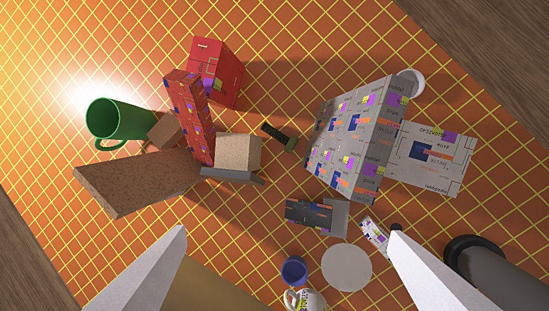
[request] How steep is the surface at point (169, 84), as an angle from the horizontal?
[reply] roughly 47 deg
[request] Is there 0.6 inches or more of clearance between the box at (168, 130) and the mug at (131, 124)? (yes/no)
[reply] no
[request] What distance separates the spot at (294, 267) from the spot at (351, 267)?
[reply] roughly 4.6 inches
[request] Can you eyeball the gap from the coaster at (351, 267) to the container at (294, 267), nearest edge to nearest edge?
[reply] roughly 1.1 inches
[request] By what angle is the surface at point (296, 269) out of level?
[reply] roughly 0 deg
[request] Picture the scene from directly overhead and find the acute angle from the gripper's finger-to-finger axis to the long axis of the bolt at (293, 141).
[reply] roughly 32 deg
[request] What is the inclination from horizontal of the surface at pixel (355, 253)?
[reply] roughly 0 deg
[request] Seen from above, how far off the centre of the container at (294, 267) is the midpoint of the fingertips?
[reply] roughly 7.9 inches
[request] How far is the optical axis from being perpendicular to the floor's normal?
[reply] roughly 79 deg
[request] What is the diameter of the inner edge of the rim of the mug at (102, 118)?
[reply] roughly 3.0 inches
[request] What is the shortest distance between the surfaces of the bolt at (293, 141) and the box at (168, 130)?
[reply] roughly 6.6 inches
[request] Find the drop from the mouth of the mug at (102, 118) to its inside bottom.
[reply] roughly 3.9 inches
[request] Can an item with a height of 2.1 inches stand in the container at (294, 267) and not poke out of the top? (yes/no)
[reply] no
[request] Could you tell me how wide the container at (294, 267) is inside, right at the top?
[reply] roughly 1.9 inches
